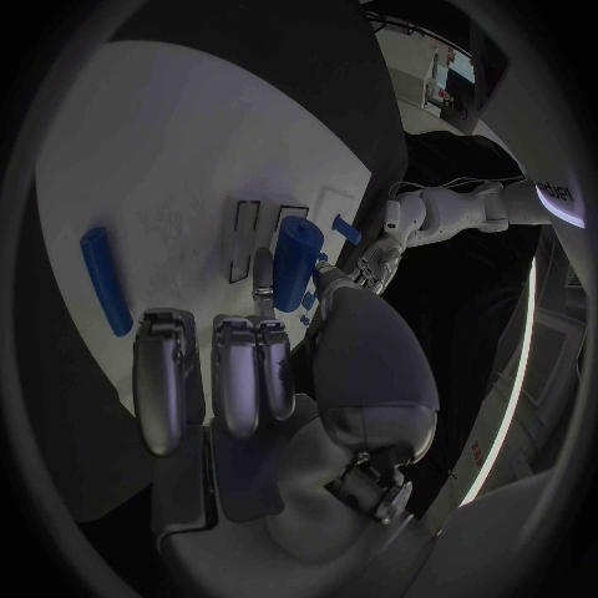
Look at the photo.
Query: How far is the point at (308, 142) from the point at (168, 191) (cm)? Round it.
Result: About 12 cm, straight-line.
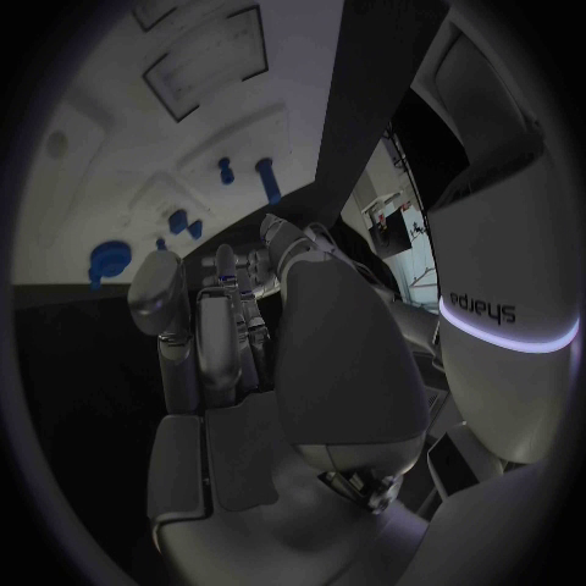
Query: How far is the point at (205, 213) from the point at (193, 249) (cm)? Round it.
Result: About 11 cm, straight-line.
